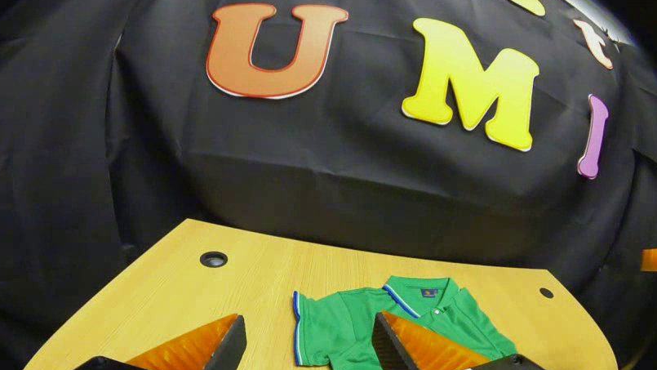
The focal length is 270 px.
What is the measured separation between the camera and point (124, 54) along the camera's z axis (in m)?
0.41

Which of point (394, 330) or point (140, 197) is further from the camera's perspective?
point (140, 197)

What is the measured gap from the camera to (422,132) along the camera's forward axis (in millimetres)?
497

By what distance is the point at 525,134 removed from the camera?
47.2 centimetres

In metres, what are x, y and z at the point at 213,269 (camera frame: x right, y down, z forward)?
(-0.196, 0.161, 0.392)

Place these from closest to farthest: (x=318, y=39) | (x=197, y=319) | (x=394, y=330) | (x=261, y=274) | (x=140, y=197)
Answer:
(x=394, y=330)
(x=197, y=319)
(x=261, y=274)
(x=318, y=39)
(x=140, y=197)

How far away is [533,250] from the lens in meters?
0.54

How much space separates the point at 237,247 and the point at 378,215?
0.988 ft

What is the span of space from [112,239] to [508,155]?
1.01m

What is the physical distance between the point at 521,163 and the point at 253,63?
64.1 centimetres

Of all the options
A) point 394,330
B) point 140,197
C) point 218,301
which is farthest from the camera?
point 140,197

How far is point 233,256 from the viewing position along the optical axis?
0.45 meters

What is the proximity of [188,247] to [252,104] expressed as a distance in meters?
0.35

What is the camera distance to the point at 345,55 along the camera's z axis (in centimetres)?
47.8

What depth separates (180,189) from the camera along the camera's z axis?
550mm

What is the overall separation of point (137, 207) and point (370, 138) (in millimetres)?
602

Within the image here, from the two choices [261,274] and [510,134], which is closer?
[261,274]

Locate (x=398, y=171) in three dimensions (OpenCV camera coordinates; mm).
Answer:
(142, -34, 514)

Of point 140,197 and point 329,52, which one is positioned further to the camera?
point 140,197

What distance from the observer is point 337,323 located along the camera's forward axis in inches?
12.49

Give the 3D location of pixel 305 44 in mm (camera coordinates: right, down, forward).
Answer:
(-41, -338, 476)

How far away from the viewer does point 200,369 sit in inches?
2.77

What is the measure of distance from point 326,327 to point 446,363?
26.7 cm
